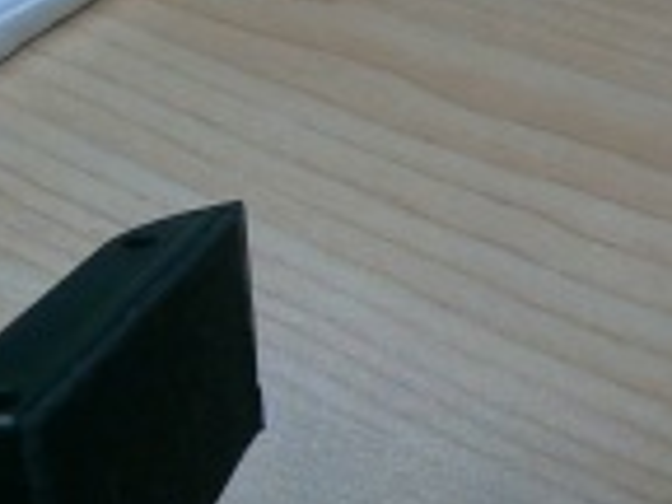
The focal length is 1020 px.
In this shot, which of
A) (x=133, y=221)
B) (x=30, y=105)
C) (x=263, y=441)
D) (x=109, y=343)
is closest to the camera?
(x=109, y=343)

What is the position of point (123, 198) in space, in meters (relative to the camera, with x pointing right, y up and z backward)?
(-0.033, 0.009, -0.177)

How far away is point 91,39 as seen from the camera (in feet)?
0.683

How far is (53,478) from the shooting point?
6.8 cm

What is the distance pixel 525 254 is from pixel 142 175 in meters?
0.066

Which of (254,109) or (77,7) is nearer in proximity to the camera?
(254,109)

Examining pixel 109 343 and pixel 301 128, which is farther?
pixel 301 128

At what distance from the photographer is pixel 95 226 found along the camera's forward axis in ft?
0.568

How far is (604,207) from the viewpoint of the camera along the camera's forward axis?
166 mm

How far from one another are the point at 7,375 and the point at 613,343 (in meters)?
0.097

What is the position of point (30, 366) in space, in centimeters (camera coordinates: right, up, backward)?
(-2.0, -0.7, -7.3)

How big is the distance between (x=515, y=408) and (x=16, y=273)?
0.079 meters

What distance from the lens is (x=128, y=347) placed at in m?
0.077

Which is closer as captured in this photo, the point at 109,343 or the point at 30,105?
the point at 109,343

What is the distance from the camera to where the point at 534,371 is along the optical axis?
0.476 feet

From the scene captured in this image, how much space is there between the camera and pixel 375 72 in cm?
19.5

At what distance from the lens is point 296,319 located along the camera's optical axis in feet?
0.512

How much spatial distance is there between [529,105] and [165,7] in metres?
0.079

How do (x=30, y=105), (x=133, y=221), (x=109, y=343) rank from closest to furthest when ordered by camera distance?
(x=109, y=343) < (x=133, y=221) < (x=30, y=105)

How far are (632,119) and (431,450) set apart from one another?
0.078m

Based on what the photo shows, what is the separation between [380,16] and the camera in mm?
207

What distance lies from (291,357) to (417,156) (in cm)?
4.6

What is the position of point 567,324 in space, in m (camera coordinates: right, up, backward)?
(0.035, -0.011, -0.150)
